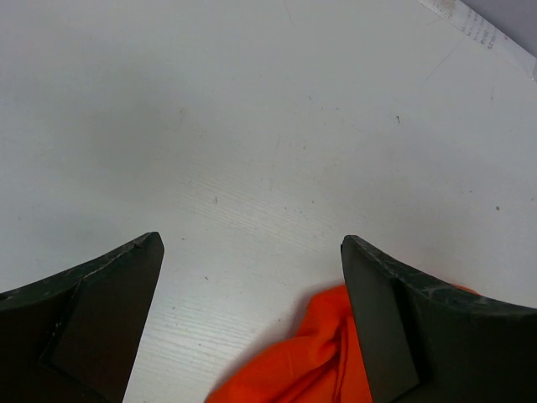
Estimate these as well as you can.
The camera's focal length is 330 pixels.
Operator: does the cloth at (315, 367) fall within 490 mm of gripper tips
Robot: yep
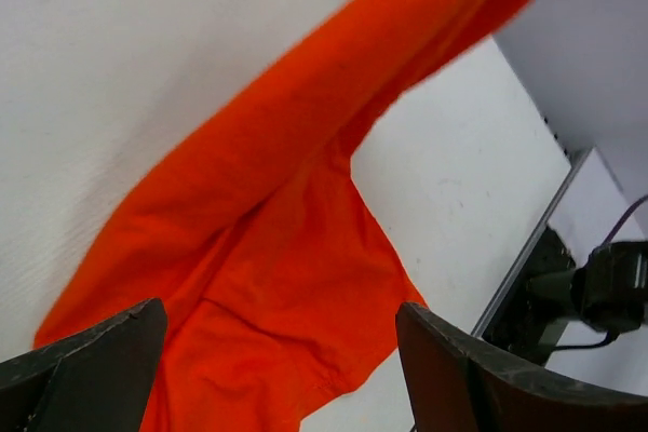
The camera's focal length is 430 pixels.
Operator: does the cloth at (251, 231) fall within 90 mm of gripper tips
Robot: nope
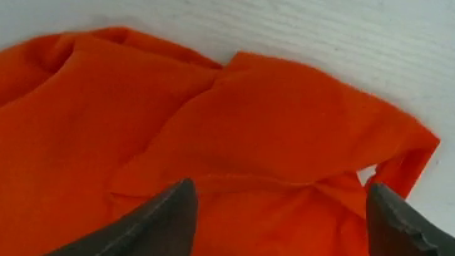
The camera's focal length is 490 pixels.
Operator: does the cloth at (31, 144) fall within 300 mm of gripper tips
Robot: yep
